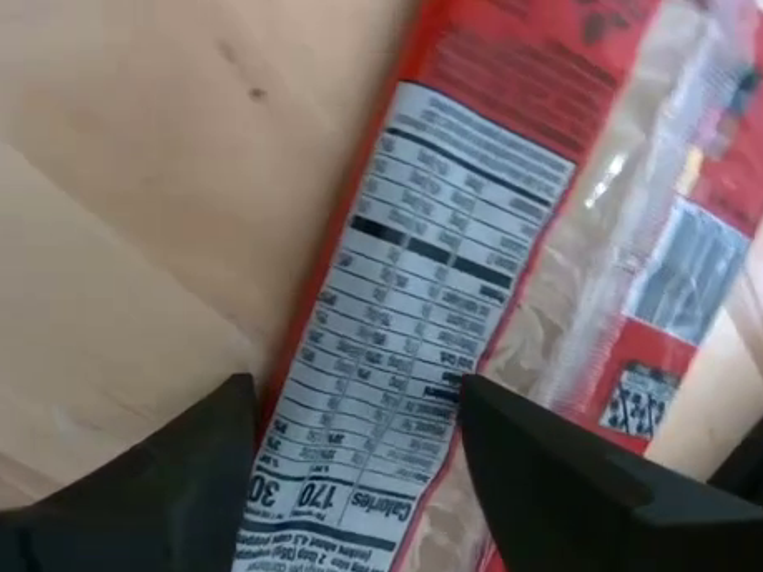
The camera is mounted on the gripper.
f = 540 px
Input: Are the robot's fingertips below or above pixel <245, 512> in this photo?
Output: In the photo, the robot's fingertips are above pixel <245, 512>.
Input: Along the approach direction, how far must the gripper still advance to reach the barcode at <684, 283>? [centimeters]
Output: About 2.8 centimeters.
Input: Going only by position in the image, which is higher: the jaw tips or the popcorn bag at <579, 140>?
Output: In the image, the popcorn bag at <579, 140> appears higher than the jaw tips.
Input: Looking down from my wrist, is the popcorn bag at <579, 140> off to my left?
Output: No
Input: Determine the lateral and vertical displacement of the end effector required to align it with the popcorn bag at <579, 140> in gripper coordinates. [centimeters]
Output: You'd move 4.4 centimeters to the right and 4.8 centimeters up.
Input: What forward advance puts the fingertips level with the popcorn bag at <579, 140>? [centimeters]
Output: Estimated 1.9 centimeters.
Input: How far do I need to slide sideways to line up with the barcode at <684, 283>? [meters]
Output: 0.081 meters to the right, approximately.
